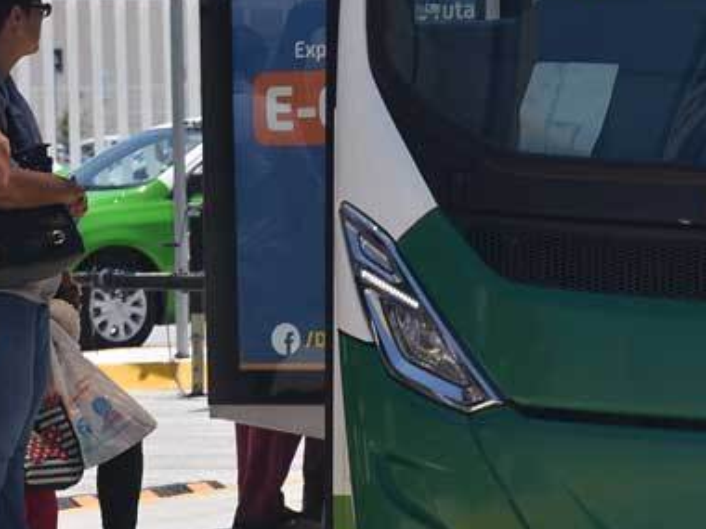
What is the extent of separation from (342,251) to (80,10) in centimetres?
3807

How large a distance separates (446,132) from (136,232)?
34512 millimetres

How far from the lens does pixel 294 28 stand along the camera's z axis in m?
22.8

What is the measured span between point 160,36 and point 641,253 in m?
39.5

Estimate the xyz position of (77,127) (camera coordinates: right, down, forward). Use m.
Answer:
(-2.22, -1.11, 53.47)

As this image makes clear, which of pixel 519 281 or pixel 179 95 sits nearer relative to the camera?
pixel 519 281

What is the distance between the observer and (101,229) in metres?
49.8

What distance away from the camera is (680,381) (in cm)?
1457

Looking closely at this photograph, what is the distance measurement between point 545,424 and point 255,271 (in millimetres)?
8192

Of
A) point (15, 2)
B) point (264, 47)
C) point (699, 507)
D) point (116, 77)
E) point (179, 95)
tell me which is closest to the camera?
point (699, 507)

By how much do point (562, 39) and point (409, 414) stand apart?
94cm

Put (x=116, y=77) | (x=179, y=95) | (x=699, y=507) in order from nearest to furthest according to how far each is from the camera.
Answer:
1. (x=699, y=507)
2. (x=179, y=95)
3. (x=116, y=77)

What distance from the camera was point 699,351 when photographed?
572 inches

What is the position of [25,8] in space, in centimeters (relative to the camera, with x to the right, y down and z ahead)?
(-92, -72, 1857)

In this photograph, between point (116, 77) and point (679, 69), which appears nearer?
point (679, 69)

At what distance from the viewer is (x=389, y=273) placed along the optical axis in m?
15.5

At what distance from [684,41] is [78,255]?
3.74m

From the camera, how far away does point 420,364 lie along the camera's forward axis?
602 inches

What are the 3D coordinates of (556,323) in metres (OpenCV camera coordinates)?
(0.45, 0.13, 14.83)

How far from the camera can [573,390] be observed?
1479 centimetres

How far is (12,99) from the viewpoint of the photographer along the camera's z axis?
1850 centimetres

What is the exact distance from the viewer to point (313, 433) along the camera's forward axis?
23172 mm
